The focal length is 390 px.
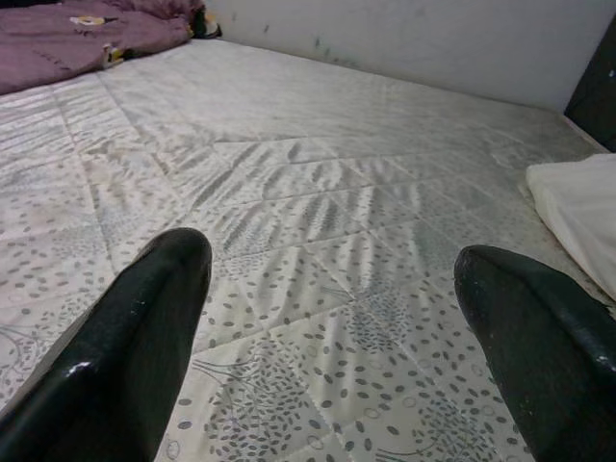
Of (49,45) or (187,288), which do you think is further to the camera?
(49,45)

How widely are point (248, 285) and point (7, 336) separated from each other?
0.621ft

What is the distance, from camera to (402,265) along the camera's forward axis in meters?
0.443

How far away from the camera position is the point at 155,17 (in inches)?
49.59

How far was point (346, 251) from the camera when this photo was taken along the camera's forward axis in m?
0.445

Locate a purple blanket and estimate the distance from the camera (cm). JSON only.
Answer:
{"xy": [88, 33], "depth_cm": 100.1}

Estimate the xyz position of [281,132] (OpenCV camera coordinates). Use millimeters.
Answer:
(-55, -182, 725)

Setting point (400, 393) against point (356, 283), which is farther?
point (356, 283)

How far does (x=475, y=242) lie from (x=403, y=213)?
10.2cm

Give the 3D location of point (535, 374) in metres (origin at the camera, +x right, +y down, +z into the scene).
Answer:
(0.040, 0.026, 0.069)

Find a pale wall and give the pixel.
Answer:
[414, 39]

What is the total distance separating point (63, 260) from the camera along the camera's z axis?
1.193 feet

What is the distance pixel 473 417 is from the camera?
11.60 inches

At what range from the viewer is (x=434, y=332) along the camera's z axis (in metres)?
0.362

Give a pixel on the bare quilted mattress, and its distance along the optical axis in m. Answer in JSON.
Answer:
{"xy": [308, 192], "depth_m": 0.547}

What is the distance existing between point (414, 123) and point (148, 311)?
924 mm

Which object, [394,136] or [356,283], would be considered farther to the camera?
[394,136]

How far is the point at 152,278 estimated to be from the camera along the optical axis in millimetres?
72

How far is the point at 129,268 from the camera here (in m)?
0.077

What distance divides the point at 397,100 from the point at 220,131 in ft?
1.882
